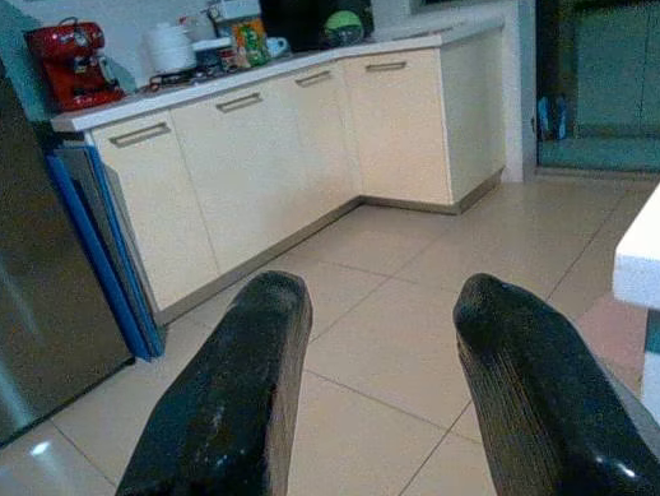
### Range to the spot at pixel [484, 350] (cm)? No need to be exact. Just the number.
9

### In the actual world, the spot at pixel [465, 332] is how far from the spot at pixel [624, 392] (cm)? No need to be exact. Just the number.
3

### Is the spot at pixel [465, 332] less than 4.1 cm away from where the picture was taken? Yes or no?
No.

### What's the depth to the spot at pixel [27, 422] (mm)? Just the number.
1250

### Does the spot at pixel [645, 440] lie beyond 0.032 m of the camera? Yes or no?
Yes.

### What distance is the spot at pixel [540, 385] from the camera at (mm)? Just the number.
66

